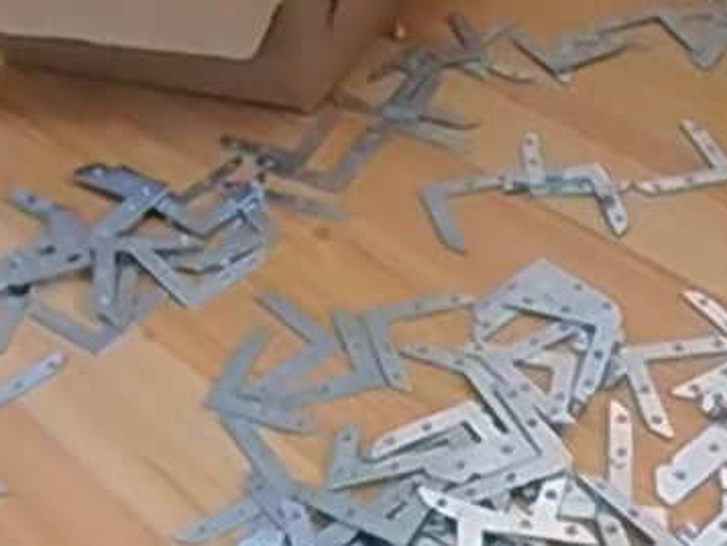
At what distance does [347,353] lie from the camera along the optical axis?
47.0 cm

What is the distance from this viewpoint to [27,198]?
54.9 cm

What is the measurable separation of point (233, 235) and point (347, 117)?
0.320 ft

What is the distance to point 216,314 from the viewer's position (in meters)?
0.491

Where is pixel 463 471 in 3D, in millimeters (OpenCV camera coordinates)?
(32, 65, 420)

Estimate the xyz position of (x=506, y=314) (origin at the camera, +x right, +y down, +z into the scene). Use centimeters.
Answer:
(5.3, 1.6, 48.2)

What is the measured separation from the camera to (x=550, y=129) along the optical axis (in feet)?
1.894

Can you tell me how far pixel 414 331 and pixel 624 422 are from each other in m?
0.085

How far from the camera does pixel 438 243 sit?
0.518m

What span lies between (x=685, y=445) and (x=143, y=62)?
0.953 feet

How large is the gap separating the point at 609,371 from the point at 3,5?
32.9 centimetres

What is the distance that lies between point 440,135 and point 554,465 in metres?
0.201

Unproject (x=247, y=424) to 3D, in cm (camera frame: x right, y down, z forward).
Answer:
(-4.1, 5.3, 44.4)

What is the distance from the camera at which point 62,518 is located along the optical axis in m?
0.411

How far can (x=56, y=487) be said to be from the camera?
421mm

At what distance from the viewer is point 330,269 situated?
1.673ft

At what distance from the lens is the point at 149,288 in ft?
1.648
